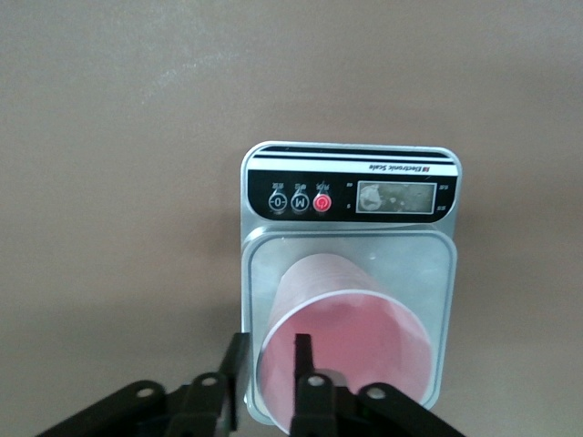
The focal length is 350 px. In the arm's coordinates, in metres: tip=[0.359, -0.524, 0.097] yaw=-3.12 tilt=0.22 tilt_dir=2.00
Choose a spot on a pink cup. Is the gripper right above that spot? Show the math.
Pink cup: at (369, 339)
Going straight down, the gripper lands at: (271, 349)
Gap right in the picture ≈ 0.059 m
Gap up in the picture ≈ -0.025 m (measured parallel to the ground, though from here the point appears above the landing spot)
Picture right, in the arm's axes = (cos(yaw), sin(yaw)) = (cos(-3.12), sin(-3.12)) = (-1.000, -0.022)
Picture up, in the arm's axes = (-sin(yaw), cos(yaw)) = (0.022, -1.000)
Move = gap right * picture right + gap up * picture up = 0.059 * (-1.000, -0.022) + (-0.025) * (0.022, -1.000) = (-0.060, 0.024) m
Target = tip + move = (0.359, -0.524) + (-0.060, 0.024) = (0.299, -0.500) m
Distance to move = sqrt((-0.060)^2 + 0.024^2) = 0.065 m
Lined up (within 0.02 m)? 0.065 >= 0.02, so no
